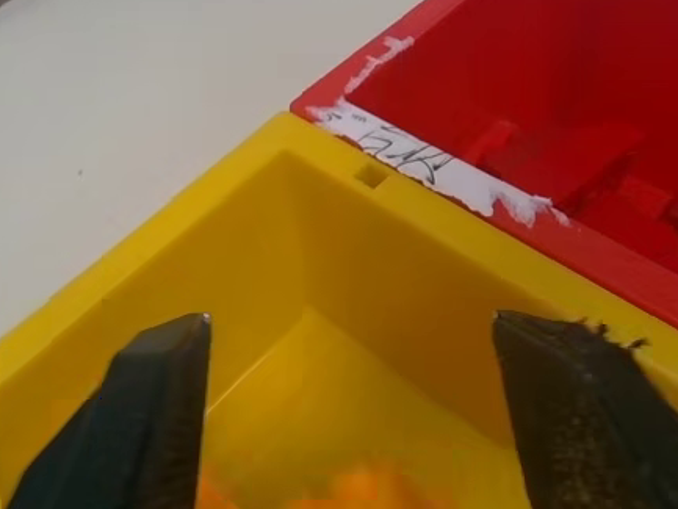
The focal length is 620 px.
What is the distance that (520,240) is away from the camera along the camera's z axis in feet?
0.430

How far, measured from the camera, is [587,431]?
0.243ft

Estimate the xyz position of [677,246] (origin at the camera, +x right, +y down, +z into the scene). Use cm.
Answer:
(10.9, -0.2, 20.4)

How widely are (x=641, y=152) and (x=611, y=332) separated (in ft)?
0.397

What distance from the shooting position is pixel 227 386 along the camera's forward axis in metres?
0.189

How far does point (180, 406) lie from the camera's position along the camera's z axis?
0.264 feet

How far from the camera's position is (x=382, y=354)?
0.190 meters

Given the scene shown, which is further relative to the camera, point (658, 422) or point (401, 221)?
point (401, 221)

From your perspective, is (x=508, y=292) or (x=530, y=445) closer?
(x=530, y=445)

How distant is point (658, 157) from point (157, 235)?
0.169 meters

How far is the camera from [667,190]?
0.712 ft

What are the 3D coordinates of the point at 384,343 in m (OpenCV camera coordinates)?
(0.013, 0.026, 0.183)

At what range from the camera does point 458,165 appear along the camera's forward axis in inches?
5.61

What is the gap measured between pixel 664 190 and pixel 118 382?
203 mm

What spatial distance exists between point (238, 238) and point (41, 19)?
0.265 metres

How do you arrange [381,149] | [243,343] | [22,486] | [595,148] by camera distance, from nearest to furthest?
[22,486] < [381,149] < [243,343] < [595,148]

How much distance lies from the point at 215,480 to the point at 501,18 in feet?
0.548

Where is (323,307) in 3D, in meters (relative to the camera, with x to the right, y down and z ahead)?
(-0.005, 0.017, 0.197)

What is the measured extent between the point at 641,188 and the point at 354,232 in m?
0.121

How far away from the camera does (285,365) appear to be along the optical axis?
0.195 m

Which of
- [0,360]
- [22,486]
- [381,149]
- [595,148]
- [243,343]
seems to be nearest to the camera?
[22,486]

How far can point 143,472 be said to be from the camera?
2.48 inches

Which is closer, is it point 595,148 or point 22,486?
point 22,486
